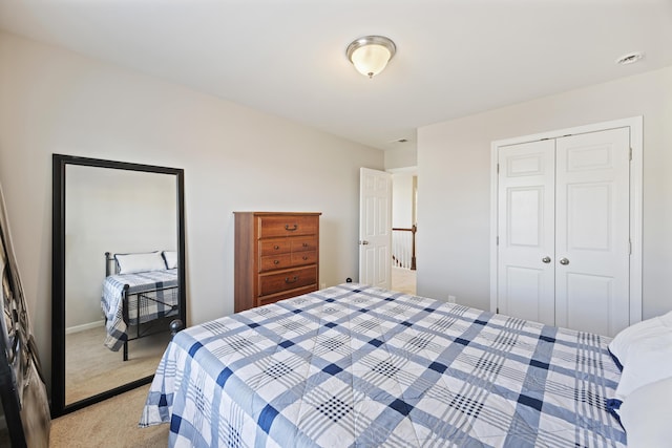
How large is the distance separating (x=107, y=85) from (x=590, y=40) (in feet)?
11.1

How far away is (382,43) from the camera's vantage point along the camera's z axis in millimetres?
1827

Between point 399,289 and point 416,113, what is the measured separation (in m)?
3.12

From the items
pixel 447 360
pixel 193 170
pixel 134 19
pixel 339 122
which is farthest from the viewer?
pixel 339 122

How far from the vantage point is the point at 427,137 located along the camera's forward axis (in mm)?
3508

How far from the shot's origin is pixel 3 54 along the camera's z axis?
1.74m

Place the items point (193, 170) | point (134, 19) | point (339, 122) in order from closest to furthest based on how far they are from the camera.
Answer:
point (134, 19), point (193, 170), point (339, 122)

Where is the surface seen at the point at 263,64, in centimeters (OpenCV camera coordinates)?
(-55, -121, 213)

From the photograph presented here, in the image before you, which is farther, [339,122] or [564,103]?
[339,122]

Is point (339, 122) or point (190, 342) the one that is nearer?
point (190, 342)

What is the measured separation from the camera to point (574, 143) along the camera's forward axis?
256 centimetres

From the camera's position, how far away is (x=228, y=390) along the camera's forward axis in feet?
3.45

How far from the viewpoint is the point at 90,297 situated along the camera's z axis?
203 centimetres

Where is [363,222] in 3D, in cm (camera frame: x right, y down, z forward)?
(41, -2, 414)

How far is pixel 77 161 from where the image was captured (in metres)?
1.97

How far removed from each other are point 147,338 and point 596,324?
12.8 feet

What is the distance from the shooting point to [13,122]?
177 cm

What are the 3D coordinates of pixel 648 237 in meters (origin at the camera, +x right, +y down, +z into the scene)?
(2.50, 0.11, 2.26)

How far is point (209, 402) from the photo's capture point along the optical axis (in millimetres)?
1130

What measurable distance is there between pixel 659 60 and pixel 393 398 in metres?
3.02

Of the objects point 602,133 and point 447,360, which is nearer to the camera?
point 447,360

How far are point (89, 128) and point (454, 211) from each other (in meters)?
3.46

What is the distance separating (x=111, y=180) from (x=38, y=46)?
92cm
